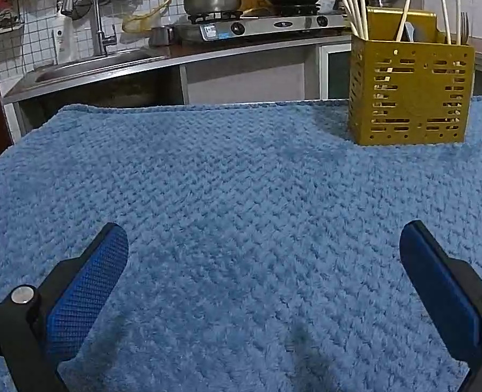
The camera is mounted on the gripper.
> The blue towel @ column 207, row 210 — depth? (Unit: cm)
roughly 29.9 cm
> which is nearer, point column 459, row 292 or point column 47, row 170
point column 459, row 292
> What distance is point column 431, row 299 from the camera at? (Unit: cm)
roughly 8.3 cm
